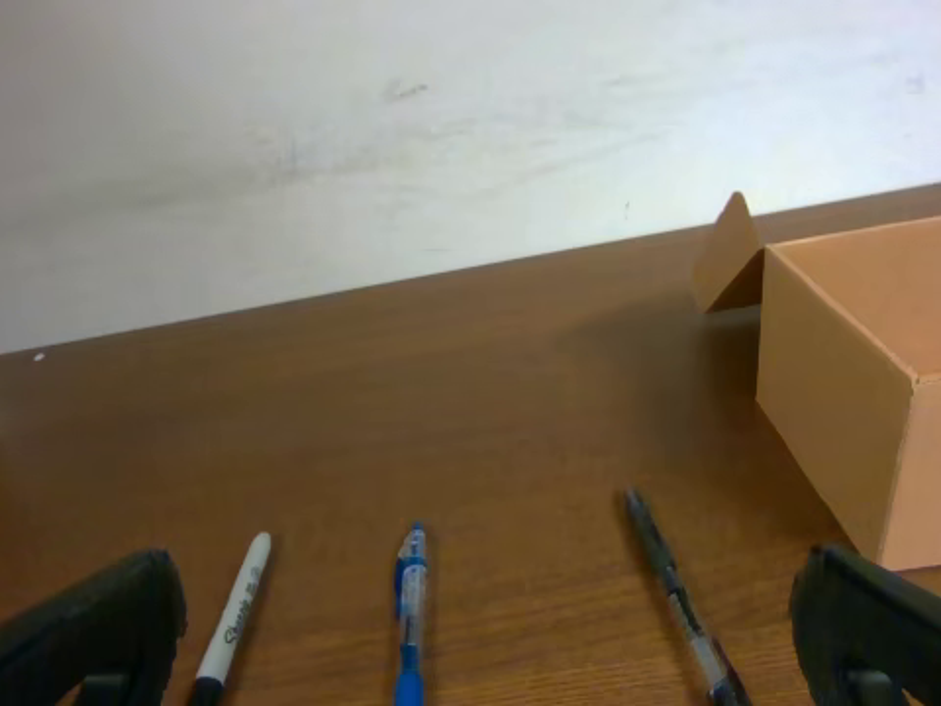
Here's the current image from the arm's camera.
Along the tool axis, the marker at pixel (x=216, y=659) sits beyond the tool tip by 0.119 m.
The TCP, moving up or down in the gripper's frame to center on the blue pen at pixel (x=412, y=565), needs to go 0.155 m down.
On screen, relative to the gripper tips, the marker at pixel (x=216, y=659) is lower.
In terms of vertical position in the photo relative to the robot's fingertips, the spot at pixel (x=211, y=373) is further up.
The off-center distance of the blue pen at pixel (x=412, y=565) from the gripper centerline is 0.039 m left.
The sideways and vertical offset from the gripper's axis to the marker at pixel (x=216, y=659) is 0.122 m left and 0.170 m down.
